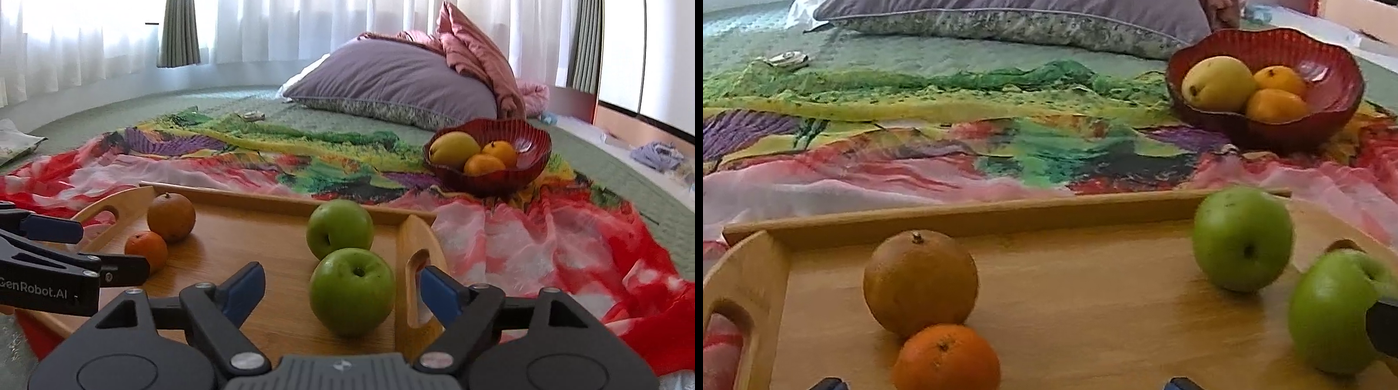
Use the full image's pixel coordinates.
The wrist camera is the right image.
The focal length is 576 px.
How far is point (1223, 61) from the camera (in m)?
0.527
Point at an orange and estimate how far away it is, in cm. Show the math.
Location: (946, 374)
Endpoints: (891, 375), (1000, 375)
Size in the image = 1000 - 891 = 109 px
Real size ≈ 4.1 cm
Distance = focal length × real size / size in the image = 576 × 4.1 / 109 = 21.7 cm
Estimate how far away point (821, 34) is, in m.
0.937
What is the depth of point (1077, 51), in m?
0.845
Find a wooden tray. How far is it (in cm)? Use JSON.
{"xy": [1089, 353], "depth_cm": 25.4}
